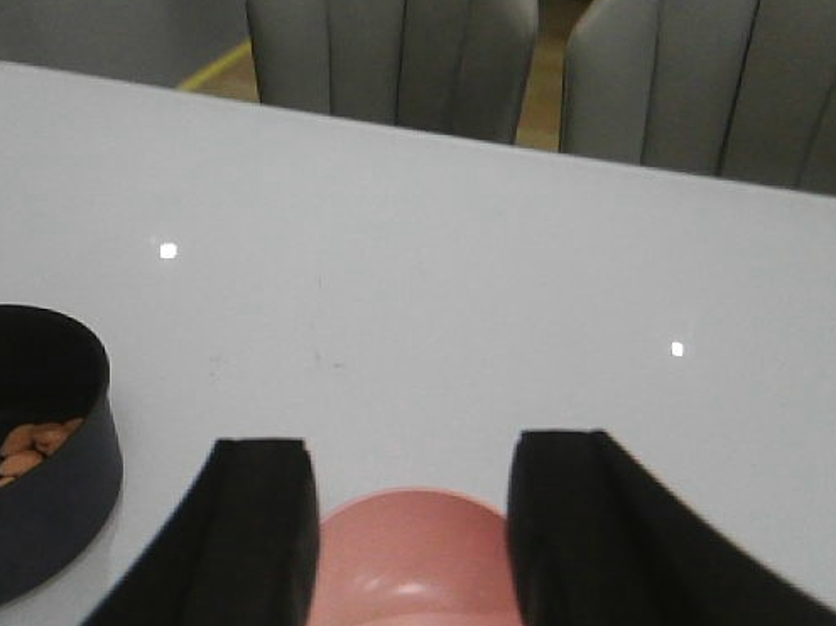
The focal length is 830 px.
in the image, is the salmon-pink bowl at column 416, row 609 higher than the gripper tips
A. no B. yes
A.

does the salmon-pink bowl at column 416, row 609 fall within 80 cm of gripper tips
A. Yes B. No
A.

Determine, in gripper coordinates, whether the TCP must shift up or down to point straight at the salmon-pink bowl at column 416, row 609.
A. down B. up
A.

